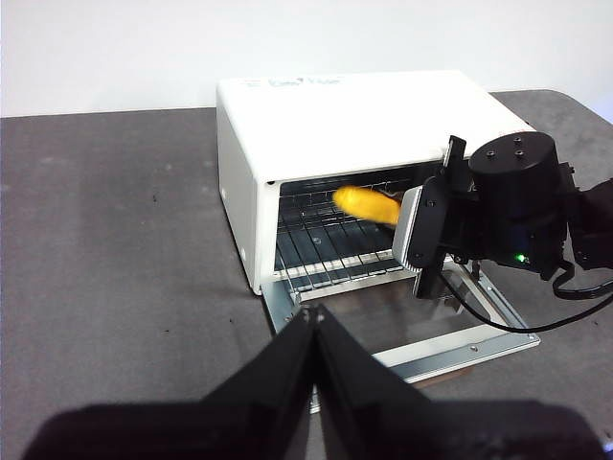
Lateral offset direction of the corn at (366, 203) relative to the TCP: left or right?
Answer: right
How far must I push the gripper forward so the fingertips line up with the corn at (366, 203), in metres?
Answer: 0.324
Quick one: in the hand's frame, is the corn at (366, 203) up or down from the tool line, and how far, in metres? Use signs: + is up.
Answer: -0.060
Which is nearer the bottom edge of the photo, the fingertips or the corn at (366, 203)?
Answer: the fingertips
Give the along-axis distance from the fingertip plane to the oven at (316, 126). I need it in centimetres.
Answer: 38.3
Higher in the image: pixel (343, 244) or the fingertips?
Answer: pixel (343, 244)
